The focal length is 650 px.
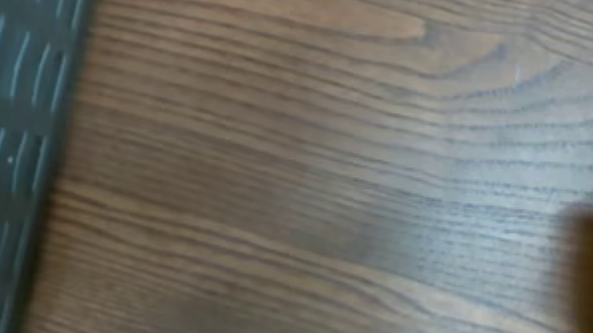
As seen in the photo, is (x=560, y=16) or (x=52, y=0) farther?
(x=560, y=16)

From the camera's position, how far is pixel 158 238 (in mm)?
322

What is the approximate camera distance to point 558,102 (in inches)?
12.23

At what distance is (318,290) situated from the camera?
1.033 feet

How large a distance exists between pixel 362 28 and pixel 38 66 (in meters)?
0.149

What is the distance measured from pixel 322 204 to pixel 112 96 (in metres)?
0.118

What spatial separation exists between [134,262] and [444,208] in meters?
0.155

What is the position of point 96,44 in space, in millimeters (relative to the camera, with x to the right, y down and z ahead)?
(-100, -61, 329)

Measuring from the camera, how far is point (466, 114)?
314 mm

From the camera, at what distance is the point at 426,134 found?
314 mm

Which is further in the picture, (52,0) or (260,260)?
(260,260)

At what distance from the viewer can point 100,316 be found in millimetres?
322

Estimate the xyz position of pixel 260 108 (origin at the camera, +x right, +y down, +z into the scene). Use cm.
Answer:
(-1.8, -2.8, 32.0)

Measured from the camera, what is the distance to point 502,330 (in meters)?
0.308

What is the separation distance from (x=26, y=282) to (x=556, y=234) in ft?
0.857

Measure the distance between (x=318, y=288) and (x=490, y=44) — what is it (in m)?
0.143

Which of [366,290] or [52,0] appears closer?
[52,0]

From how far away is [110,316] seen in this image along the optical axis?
32.2 centimetres

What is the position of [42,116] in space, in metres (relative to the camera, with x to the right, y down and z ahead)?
(-0.108, -0.021, 0.277)

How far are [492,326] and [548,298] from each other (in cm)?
3.0

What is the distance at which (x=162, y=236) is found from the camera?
0.321 meters
